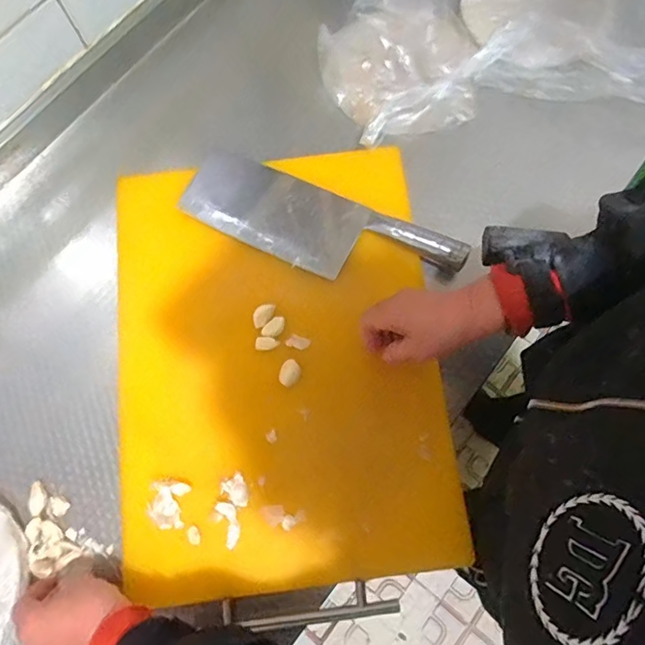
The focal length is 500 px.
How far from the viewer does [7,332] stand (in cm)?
59.6

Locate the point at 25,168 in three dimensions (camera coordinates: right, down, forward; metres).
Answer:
(-0.355, -0.184, 0.594)

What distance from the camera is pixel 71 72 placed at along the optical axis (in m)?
0.598

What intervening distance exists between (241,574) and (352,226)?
37.5 cm

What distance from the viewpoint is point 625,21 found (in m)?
0.625

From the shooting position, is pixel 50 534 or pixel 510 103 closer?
pixel 50 534

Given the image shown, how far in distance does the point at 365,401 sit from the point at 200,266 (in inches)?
9.23

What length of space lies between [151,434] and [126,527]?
8.9 cm

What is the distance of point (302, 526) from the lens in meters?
0.486

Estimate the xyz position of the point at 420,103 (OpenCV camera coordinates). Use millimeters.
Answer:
(115, -256, 580)

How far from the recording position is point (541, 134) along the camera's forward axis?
614 mm

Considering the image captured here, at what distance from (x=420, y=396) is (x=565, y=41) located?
1.493 ft

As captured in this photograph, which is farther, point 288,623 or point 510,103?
point 510,103

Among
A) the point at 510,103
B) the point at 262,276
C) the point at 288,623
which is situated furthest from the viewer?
the point at 510,103

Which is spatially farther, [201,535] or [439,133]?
[439,133]

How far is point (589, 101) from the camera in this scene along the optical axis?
0.592m

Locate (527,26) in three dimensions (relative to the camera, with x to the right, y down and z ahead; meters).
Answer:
(0.247, -0.358, 0.601)

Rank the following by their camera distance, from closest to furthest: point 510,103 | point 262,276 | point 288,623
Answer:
point 288,623 < point 262,276 < point 510,103

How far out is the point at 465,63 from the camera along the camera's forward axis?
604 millimetres

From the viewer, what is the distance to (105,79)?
0.628m

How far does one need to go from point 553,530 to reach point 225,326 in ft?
1.267

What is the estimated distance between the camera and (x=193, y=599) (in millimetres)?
471

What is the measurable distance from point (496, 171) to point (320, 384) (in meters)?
0.330
